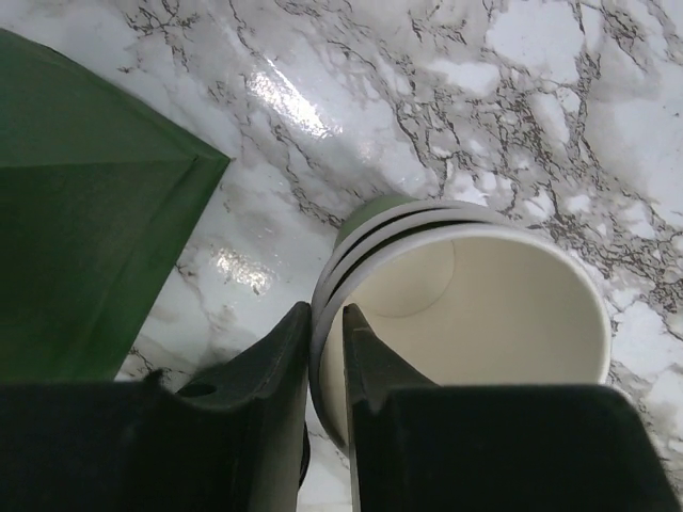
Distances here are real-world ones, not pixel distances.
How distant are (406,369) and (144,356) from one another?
23.6cm

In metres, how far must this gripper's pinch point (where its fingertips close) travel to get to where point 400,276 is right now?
0.07

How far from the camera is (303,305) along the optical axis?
0.14 meters

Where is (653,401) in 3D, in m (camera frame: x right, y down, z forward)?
(0.217, 0.099, 0.290)

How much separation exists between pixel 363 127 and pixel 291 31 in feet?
0.21

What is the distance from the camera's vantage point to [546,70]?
0.24 meters

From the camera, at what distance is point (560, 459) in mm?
30

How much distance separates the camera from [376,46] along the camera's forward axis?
0.23m

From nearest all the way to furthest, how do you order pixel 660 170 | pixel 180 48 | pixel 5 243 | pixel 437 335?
1. pixel 5 243
2. pixel 437 335
3. pixel 180 48
4. pixel 660 170

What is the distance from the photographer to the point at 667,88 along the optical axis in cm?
24.0

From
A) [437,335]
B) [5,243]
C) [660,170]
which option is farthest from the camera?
[660,170]

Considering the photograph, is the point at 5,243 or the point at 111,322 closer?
the point at 5,243

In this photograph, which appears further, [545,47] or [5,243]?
[545,47]

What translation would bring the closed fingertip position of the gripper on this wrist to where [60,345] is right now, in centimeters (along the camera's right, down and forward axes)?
(-10.8, 1.5, 1.7)

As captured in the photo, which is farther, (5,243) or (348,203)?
(348,203)

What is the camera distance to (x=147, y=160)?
13.7 centimetres

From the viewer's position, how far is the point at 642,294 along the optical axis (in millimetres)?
270

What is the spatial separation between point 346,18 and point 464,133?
3.61 inches

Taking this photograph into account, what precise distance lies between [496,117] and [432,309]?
0.12 m

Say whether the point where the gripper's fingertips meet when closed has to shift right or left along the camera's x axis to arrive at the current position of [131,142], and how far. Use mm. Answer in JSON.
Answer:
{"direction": "left", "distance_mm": 66}

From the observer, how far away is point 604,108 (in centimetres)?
24.1

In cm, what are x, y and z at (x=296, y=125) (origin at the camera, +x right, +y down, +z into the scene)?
(-2.8, -7.8, 23.9)

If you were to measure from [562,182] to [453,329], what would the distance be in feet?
0.41

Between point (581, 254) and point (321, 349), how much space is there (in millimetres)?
210

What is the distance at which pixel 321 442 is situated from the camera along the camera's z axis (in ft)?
0.95

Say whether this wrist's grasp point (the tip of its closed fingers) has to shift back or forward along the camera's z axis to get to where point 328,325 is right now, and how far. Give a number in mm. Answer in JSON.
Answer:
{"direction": "back", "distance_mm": 25}

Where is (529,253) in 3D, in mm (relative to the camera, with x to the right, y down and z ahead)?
(64, -3, 143)
